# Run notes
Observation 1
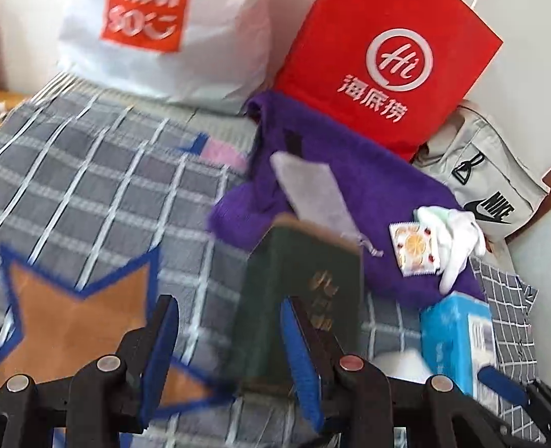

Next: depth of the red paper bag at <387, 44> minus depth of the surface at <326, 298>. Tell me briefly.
4.2in more distance.

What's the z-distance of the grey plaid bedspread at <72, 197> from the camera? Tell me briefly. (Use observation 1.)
The depth is 8.6in.

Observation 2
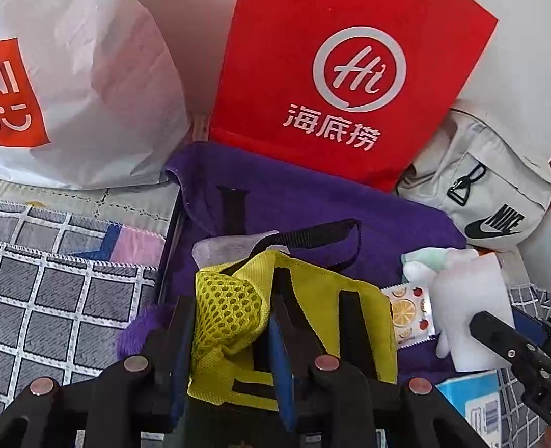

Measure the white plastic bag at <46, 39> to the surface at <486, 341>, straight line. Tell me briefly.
It comes to 12.8in.

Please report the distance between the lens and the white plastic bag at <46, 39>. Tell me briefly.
Roughly 4.5in from the viewpoint.

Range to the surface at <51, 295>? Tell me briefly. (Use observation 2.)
7.6in, roughly.

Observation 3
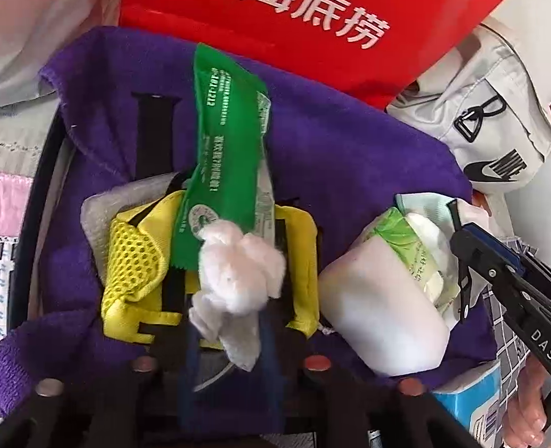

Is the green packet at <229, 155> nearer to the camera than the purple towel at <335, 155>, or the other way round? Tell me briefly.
The green packet is closer.

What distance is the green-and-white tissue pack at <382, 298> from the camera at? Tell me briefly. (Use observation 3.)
Approximately 5.9in.

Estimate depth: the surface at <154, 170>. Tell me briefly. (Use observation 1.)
Depth: 10.6in.

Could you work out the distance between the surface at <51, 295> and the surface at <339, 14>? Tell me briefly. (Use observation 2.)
Estimated: 12.4in.

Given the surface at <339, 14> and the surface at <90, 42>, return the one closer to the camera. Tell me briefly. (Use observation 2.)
The surface at <90, 42> is closer to the camera.

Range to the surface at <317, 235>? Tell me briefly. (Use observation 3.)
6.4in from the camera.

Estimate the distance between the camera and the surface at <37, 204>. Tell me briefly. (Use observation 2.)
The camera is 8.8in from the surface at <37, 204>.

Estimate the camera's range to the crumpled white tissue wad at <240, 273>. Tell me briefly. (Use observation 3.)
Estimated at 4.1in.

